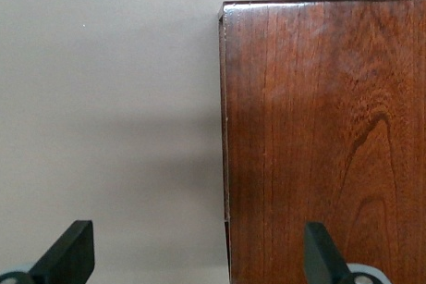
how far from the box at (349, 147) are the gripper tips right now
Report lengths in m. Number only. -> 0.242
